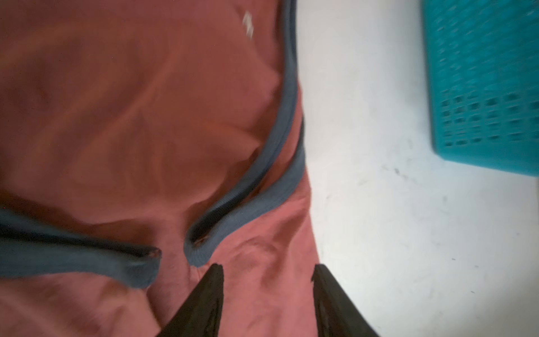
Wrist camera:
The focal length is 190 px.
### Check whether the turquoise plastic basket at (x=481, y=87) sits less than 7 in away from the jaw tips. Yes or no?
No.

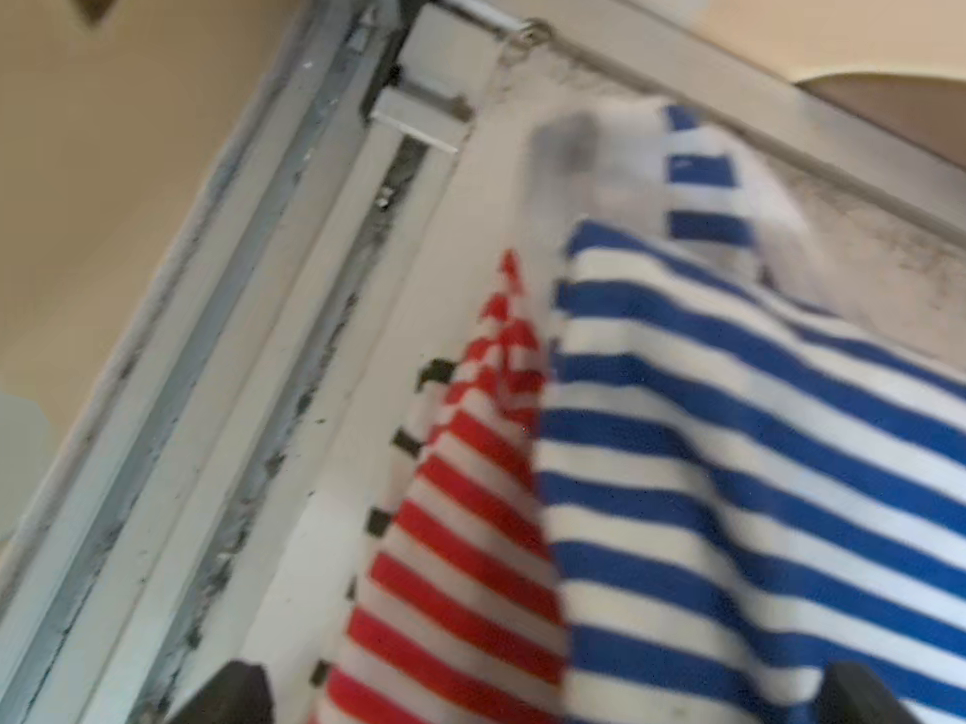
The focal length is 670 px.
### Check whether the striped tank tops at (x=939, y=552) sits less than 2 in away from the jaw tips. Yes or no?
No.

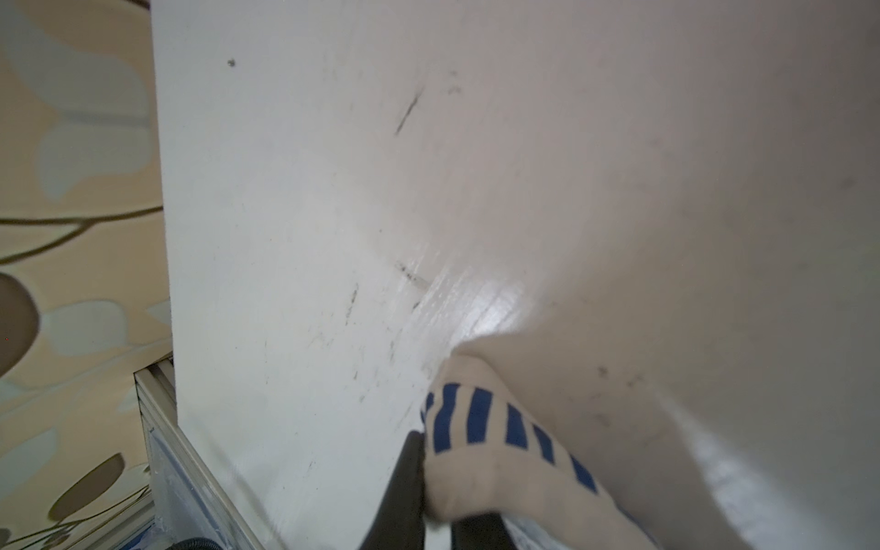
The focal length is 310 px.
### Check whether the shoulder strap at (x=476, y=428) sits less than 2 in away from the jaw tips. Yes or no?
Yes.

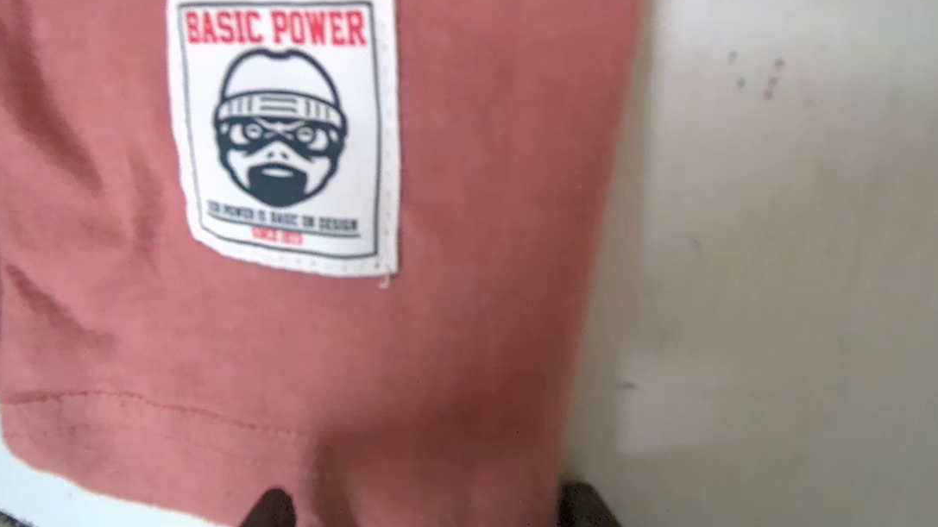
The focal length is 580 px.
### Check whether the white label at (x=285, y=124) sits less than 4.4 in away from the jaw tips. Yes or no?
Yes.

